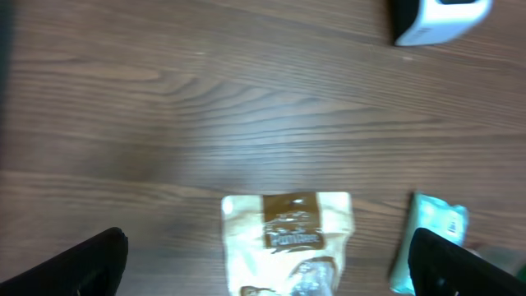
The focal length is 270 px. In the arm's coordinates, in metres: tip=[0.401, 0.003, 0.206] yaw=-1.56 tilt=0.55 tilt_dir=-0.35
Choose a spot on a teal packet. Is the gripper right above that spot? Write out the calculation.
Teal packet: at (440, 217)
Where the gripper would land: (223, 187)
Gap right in the picture ~ 0.278 m
Gap up in the picture ~ -0.041 m
Picture right, in the arm's axes = (cos(yaw), sin(yaw)) = (cos(-1.56), sin(-1.56)) = (0.011, -1.000)
Picture up, in the arm's axes = (-sin(yaw), cos(yaw)) = (1.000, 0.011)
Move = gap right * picture right + gap up * picture up = 0.278 * (0.011, -1.000) + (-0.041) * (1.000, 0.011) = (-0.038, -0.278) m
Goal = tip + move = (0.401, 0.003) + (-0.038, -0.278) = (0.363, -0.275) m
Distance to move = sqrt((-0.038)**2 + (-0.278)**2) = 0.281 m
Lined up (within 0.02 m)? 0.281 >= 0.02, so no
